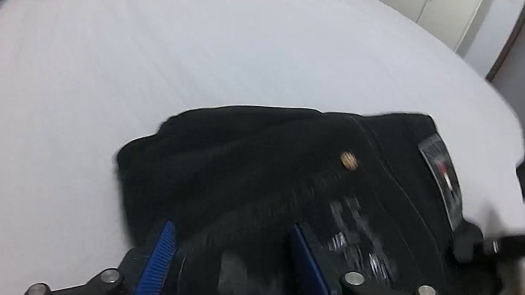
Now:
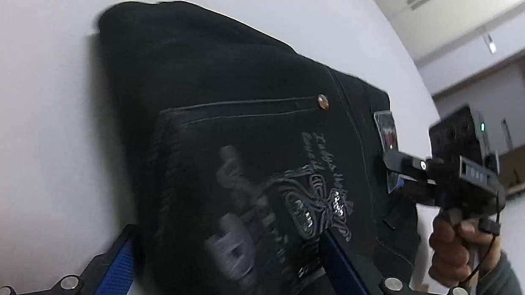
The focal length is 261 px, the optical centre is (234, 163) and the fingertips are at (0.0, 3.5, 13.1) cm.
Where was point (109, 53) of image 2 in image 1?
[125, 195]
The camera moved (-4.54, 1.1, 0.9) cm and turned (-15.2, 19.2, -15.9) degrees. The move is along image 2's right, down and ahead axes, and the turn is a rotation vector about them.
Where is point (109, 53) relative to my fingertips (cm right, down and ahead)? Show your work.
Match in image 1: (125, 195)
Lens distortion: too large to triangulate
Estimated depth ≈ 12.0 cm
Right of the camera ≈ -6.7 cm
Down from the camera ≈ -5.9 cm
Offset = (right, down, depth) - fingertips = (-6.7, -5.9, 12.0) - (0.0, 3.5, 13.1) = (-6.7, -9.4, -1.1) cm
Between the fingers? no
